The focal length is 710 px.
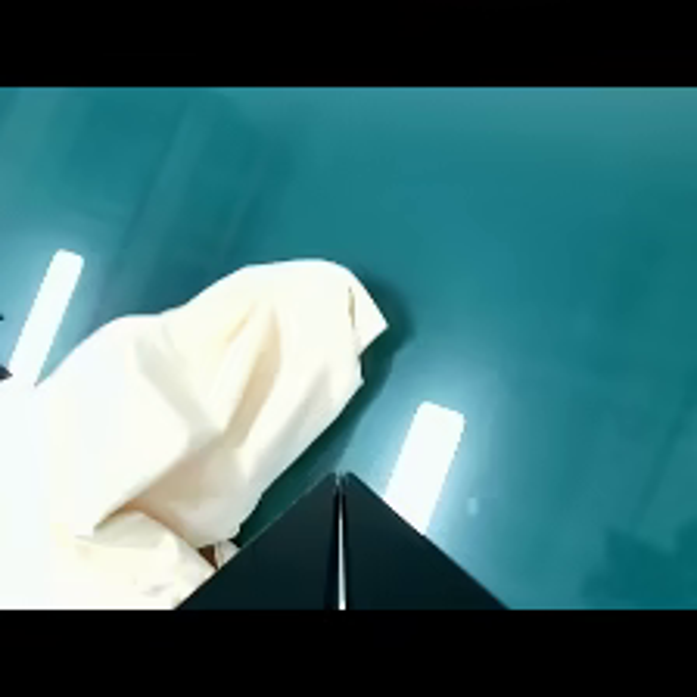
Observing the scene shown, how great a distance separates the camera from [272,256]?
540mm

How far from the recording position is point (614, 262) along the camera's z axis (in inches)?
17.03

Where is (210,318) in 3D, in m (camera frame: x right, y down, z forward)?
(-0.064, -0.048, 0.496)

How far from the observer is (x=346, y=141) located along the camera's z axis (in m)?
0.53

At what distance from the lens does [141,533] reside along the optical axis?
0.46 meters

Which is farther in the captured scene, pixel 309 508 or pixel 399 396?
pixel 399 396

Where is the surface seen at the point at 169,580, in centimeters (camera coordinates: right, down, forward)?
(-8.4, 12.3, 45.3)

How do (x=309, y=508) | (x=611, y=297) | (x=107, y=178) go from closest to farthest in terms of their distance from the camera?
(x=309, y=508) < (x=611, y=297) < (x=107, y=178)

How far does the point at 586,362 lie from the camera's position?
426 millimetres

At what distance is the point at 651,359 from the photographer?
0.41 m

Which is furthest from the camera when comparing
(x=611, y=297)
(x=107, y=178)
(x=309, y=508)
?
(x=107, y=178)

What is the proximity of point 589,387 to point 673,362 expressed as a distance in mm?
46

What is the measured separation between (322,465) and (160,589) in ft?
0.44

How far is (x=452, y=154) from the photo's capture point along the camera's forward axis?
495mm

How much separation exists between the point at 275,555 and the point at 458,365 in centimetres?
35.8

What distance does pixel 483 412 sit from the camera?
44.9 cm

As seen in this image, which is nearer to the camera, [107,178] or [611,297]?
[611,297]

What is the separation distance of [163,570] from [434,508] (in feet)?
0.58

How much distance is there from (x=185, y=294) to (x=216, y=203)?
7.8 cm

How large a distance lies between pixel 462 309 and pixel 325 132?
186mm

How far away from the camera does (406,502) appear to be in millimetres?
458

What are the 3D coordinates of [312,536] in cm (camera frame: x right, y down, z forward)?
(0.2, 2.7, 12.9)
